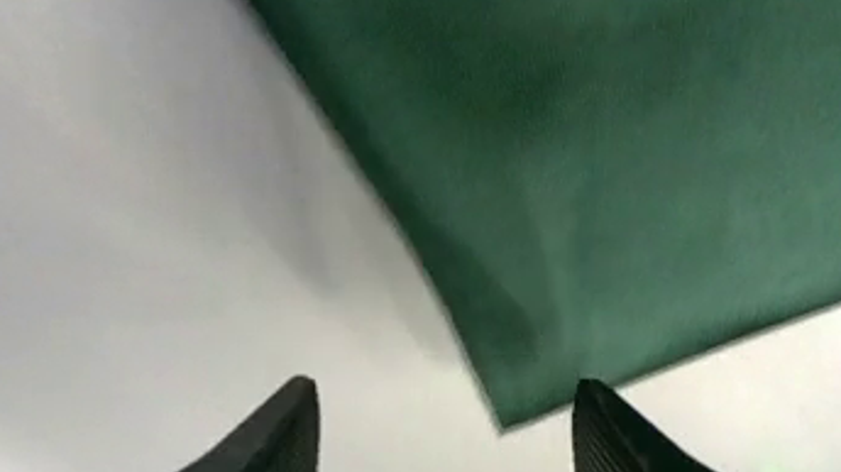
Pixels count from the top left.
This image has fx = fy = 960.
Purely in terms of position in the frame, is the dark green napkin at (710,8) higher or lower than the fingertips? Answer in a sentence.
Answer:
The dark green napkin at (710,8) is higher in the frame.
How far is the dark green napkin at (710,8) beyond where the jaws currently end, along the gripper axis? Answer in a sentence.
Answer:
Measured along the approach axis, the fingertips are short of the dark green napkin by 32 millimeters.
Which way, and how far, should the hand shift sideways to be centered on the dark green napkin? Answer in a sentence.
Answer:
With respect to the gripper tips, the lateral displacement of the dark green napkin is 38 millimeters to the right.
